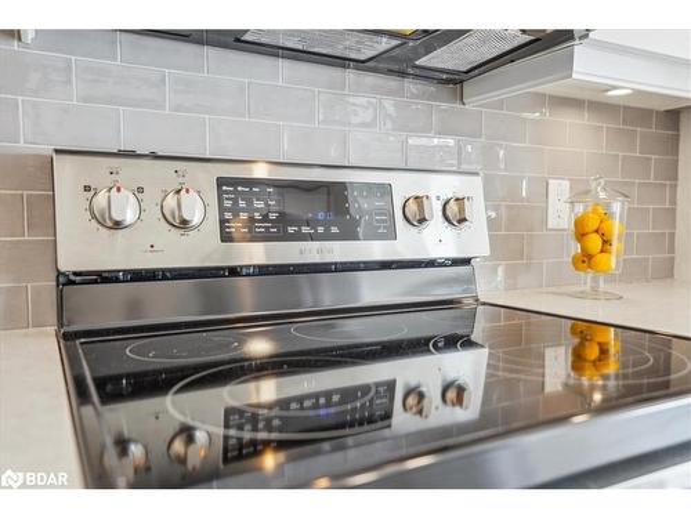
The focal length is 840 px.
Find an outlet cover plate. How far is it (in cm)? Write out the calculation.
Position in the image: (557, 205)
Edges: (557, 229), (559, 180)
Size in pixels = √((559 - 557)² + (229 - 180)²) = 49 px
Actual size ≈ 10.6 cm
Depth = focal length × actual size / size in pixels = 840 × 10.6 / 49 = 181.7 cm
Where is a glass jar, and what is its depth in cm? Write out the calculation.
Position in the image: (597, 236)
Edges: (596, 299), (600, 177)
Size in pixels = √((600 - 596)² + (299 - 177)²) = 122 px
Actual size ≈ 23.9 cm
Depth = focal length × actual size / size in pixels = 840 × 23.9 / 122 = 164.6 cm
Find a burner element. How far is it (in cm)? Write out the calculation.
Position in the image: (185, 347)
Edges: (126, 351), (241, 344)
Size in pixels = √((241 - 126)² + (351 - 344)²) = 115 px
Actual size ≈ 15.9 cm
Depth = focal length × actual size / size in pixels = 840 × 15.9 / 115 = 116.1 cm
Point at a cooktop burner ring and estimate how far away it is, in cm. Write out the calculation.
Position in the image: (252, 409)
Edges: (166, 404), (379, 426)
Size in pixels = √((379 - 166)² + (426 - 404)²) = 214 px
Actual size ≈ 22.2 cm
Depth = focal length × actual size / size in pixels = 840 × 22.2 / 214 = 87.1 cm
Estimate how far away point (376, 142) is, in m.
1.558
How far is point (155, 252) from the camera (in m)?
1.257
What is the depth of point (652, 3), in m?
1.368
